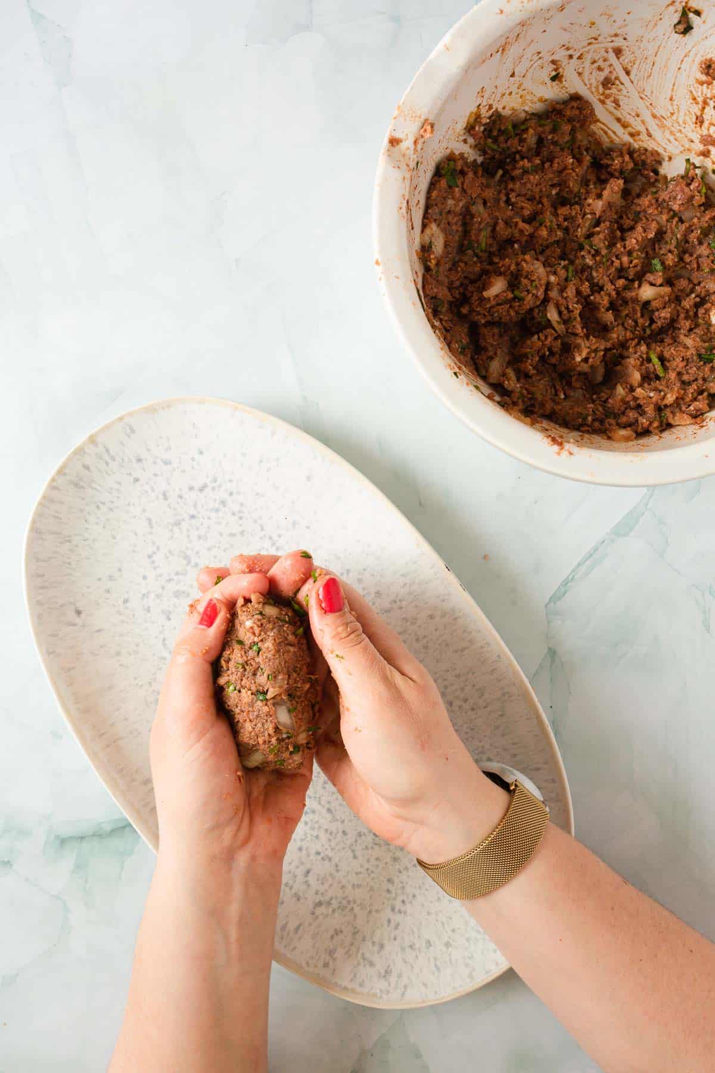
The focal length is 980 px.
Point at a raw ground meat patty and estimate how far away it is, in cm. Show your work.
Pixel: (269, 684)
Edges: (256, 594), (277, 769)
Size in pixels = sqrt((277 - 256)^2 + (769 - 594)^2) = 176 px
Real size: about 8.4 cm
Depth = focal length * real size / size in pixels = 980 * 8.4 / 176 = 46.8 cm
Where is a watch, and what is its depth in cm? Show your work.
Pixel: (496, 843)
Edges: (456, 897), (536, 787)
Size in pixels = sqrt((536 - 456)^2 + (897 - 787)^2) = 136 px
Real size: about 6.7 cm
Depth = focal length * real size / size in pixels = 980 * 6.7 / 136 = 48.3 cm
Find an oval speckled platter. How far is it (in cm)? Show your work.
Pixel: (120, 660)
Edges: (107, 428), (489, 977)
Size in pixels = sqrt((489 - 107)^2 + (977 - 428)^2) = 669 px
Real size: about 36.6 cm
Depth = focal length * real size / size in pixels = 980 * 36.6 / 669 = 53.6 cm
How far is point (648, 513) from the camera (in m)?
0.555
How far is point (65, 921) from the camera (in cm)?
58.0
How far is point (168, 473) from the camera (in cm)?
54.1
